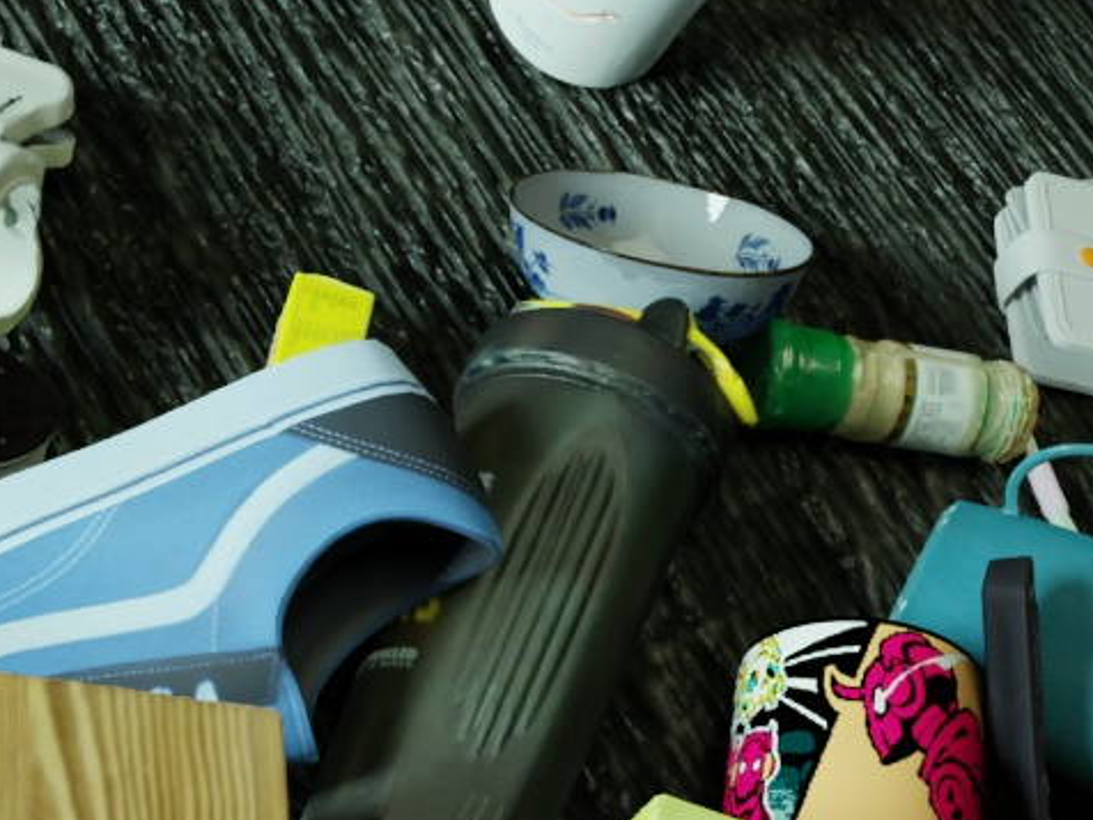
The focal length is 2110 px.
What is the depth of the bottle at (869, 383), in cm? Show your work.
Edges: (734, 362), (1039, 409)
True span ≈ 11.6 cm
Span in the image = √((1039 - 734)² + (409 - 362)²) = 309 px
Distance = focal length × true span / span in the image = 2110 × 11.6 / 309 = 79.2 cm
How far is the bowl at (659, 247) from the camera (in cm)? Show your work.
Edges: (509, 212), (799, 285)
True span ≈ 10.9 cm
Span in the image = √((799 - 509)² + (285 - 212)²) = 299 px
Distance = focal length × true span / span in the image = 2110 × 10.9 / 299 = 76.9 cm
